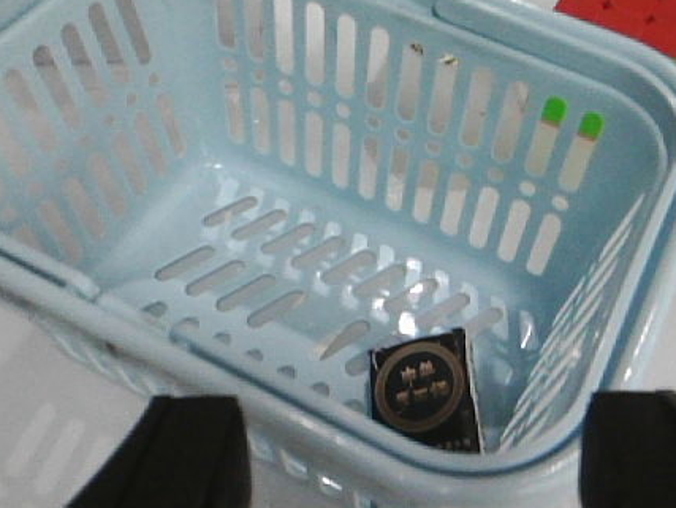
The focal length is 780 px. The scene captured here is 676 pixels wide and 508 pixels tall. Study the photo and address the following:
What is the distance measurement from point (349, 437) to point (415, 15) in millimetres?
217

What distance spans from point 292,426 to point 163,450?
14.0 centimetres

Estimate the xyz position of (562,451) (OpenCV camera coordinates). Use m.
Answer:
(0.067, 0.059, 0.231)

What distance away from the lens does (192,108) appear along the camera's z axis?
0.484 metres

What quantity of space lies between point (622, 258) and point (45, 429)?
31.3 centimetres

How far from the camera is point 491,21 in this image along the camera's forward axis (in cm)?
34.9

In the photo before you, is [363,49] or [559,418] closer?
[559,418]

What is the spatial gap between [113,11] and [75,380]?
0.200 metres

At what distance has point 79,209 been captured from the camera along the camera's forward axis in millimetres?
442

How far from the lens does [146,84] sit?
17.67 inches

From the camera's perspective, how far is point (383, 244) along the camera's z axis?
0.490 m

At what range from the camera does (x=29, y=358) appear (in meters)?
0.456

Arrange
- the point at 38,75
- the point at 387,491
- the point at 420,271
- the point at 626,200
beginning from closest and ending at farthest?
the point at 387,491
the point at 626,200
the point at 38,75
the point at 420,271

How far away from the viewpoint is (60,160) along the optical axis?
1.358 ft

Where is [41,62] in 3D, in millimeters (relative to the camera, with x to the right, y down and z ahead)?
(-143, -93, 392)

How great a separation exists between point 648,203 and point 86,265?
0.314 m

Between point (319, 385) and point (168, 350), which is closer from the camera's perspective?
point (168, 350)

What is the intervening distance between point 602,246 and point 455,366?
98 mm

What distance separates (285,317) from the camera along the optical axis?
1.514 ft

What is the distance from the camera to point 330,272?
47.9cm

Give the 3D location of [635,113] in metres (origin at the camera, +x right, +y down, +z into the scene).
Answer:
(0.131, -0.062, 0.334)

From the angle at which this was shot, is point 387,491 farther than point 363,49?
No

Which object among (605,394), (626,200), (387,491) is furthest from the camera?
(626,200)
